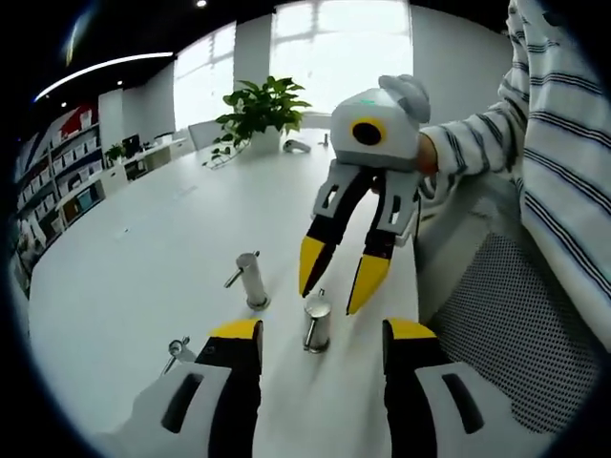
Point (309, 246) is 8.0 centimetres above the table.
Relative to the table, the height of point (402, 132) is 17.6 centimetres.
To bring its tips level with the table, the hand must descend 7.2 centimetres.
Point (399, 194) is 12.4 centimetres above the table.
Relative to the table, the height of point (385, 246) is 9.2 centimetres.
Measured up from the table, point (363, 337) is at 0.0 centimetres.
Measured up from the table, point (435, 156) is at 15.4 centimetres.
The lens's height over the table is 18.6 centimetres.
